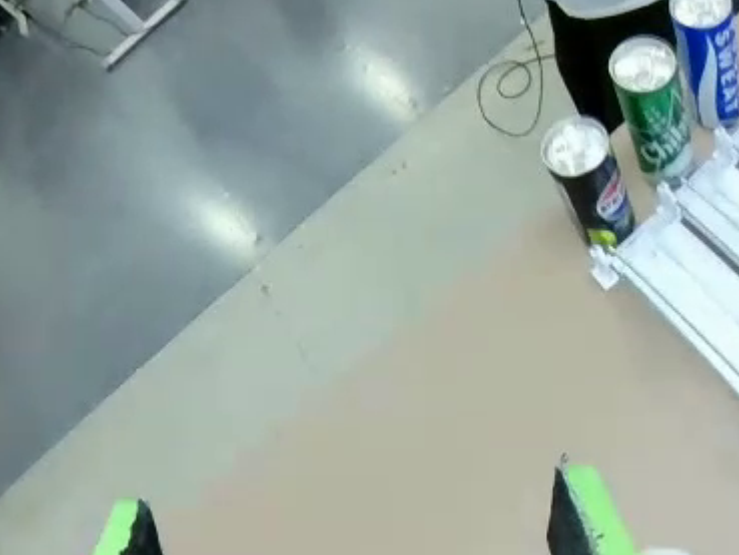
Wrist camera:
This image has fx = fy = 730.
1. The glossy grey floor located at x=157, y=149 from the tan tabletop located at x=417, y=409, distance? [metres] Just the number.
2.15
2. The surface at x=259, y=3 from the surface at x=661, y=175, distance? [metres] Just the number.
2.42
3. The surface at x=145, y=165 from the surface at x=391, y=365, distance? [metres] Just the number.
2.10
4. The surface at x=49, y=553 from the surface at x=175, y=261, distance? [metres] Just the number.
0.98
